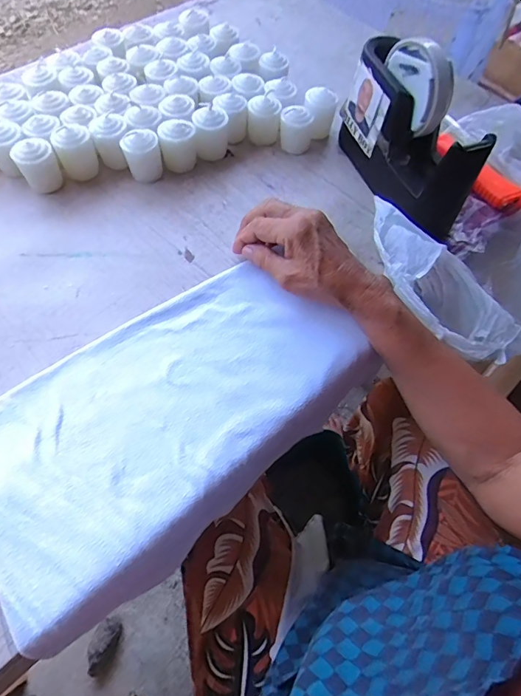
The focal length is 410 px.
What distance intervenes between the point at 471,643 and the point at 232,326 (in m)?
0.27

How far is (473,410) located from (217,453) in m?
0.21

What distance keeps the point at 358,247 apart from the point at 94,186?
11.61 inches

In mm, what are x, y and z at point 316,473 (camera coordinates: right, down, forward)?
(105, 237, 788)

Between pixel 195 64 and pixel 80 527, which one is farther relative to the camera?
pixel 195 64

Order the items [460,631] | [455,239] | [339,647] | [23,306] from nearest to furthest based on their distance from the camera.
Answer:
[460,631]
[339,647]
[23,306]
[455,239]

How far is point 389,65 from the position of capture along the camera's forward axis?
412mm

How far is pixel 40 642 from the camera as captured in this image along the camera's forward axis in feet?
0.89

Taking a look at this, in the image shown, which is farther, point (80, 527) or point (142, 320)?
point (142, 320)

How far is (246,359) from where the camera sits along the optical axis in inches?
14.11

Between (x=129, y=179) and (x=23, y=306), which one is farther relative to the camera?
(x=129, y=179)

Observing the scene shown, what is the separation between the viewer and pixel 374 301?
0.34 meters

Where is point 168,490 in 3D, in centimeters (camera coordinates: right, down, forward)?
(-6.8, 10.5, 30.9)

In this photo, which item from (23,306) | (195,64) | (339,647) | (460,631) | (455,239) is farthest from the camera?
(195,64)

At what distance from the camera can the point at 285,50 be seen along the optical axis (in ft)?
2.04

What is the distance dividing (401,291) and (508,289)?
16.1 centimetres

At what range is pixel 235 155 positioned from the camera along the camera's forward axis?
492mm

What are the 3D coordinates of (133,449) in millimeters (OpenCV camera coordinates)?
(-97, 77, 318)

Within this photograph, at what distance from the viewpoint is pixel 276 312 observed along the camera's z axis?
14.86 inches

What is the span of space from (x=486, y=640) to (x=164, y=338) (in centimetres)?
29.1

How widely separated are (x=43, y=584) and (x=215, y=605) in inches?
7.07

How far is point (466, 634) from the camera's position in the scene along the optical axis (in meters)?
0.22

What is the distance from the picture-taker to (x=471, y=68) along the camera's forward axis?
3.373 feet
